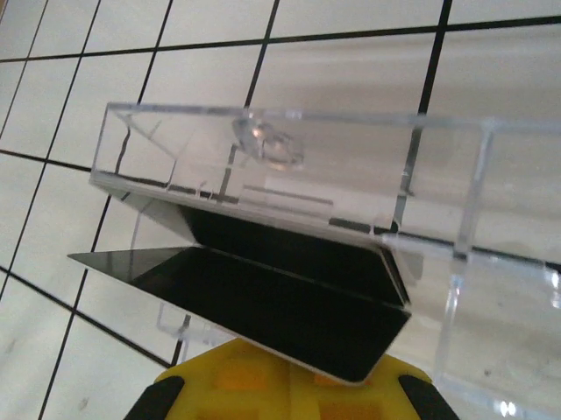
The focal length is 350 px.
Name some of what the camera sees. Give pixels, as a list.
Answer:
- clear plastic tray (264, 149)
- black credit card (271, 311)

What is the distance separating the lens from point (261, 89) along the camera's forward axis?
0.667ft

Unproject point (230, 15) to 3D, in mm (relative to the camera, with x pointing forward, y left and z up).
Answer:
(228, 33, 132)

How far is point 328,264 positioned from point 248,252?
0.110 feet

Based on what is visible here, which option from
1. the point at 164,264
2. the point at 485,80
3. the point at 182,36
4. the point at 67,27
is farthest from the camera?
the point at 67,27

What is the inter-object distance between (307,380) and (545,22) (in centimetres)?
17.0

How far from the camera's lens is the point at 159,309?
201 millimetres

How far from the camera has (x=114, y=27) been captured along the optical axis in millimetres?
291

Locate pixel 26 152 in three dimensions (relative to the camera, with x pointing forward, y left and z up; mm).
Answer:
(318, 235, 57)

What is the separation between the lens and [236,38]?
0.22 meters

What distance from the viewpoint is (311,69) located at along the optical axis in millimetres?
190

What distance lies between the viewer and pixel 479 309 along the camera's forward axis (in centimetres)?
13.1

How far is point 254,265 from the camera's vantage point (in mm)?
115

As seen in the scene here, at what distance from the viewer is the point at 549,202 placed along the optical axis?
0.13 metres

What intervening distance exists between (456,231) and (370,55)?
0.10 m

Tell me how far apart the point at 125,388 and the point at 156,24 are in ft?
0.85

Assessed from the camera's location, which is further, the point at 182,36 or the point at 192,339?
the point at 182,36

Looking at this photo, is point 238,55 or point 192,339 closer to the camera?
point 192,339
